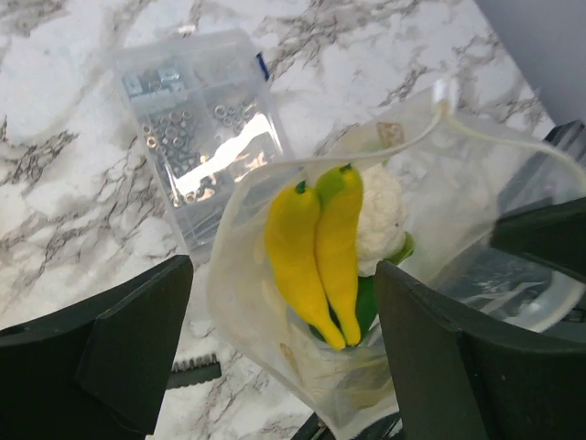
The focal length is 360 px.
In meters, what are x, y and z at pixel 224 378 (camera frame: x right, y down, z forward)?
(-0.072, 0.157, 0.365)

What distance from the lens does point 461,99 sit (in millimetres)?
505

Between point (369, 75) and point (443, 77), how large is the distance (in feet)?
0.390

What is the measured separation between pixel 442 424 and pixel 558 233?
112 millimetres

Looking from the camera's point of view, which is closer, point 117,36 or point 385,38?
point 117,36

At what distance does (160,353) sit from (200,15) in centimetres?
38.9

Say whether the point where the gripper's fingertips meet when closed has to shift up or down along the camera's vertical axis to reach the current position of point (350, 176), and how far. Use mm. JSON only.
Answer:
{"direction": "up", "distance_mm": 45}

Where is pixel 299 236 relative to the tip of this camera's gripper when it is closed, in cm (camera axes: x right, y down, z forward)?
(0.9, -1.1, 8.2)

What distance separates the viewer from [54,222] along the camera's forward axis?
32.5cm

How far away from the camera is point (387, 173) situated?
1.098 ft

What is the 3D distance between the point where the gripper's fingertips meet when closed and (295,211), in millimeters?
69

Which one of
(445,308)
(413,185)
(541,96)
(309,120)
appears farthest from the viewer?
(541,96)

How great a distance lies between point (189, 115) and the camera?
0.368 metres

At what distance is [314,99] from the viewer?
0.426 meters

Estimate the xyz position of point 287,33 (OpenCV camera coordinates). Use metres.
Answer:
(-0.010, -0.226, 0.421)

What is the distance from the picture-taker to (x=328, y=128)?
1.407 ft

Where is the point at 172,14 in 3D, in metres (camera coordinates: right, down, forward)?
(-0.131, -0.223, 0.378)

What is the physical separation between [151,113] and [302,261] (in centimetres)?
22.9

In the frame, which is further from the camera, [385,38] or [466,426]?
[385,38]

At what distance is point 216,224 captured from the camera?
1.213 feet

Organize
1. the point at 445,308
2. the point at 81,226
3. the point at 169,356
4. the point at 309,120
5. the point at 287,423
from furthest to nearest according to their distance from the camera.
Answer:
the point at 309,120 → the point at 287,423 → the point at 81,226 → the point at 169,356 → the point at 445,308

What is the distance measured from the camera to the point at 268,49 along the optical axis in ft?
1.350

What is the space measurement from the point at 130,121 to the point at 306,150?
18.8 cm

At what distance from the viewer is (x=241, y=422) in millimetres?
366

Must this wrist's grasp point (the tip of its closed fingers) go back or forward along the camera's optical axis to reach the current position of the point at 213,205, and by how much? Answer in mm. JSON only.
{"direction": "forward", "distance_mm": 221}

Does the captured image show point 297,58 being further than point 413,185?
No

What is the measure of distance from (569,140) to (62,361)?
721 millimetres
